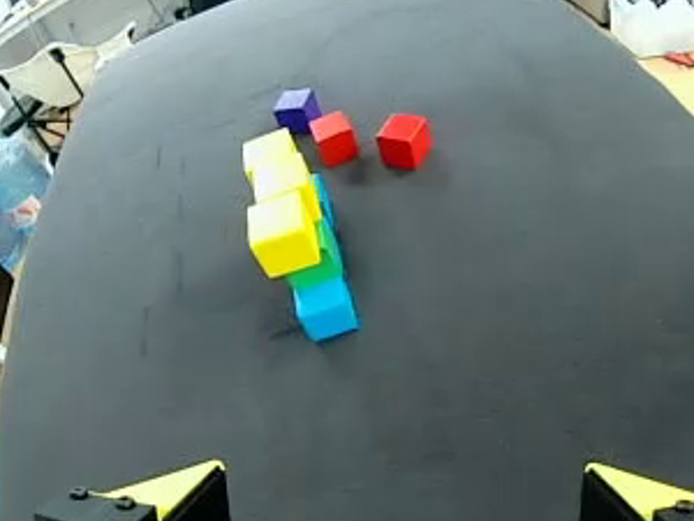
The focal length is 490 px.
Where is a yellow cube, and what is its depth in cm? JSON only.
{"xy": [278, 230], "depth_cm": 24.4}
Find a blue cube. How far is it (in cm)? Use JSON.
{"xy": [325, 306], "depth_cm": 28.6}
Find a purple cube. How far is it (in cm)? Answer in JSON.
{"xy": [294, 109], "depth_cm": 40.6}
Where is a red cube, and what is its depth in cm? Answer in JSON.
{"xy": [403, 142], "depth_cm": 35.8}
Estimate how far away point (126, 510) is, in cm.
7.5
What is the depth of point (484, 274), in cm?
31.7
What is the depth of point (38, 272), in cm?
40.4
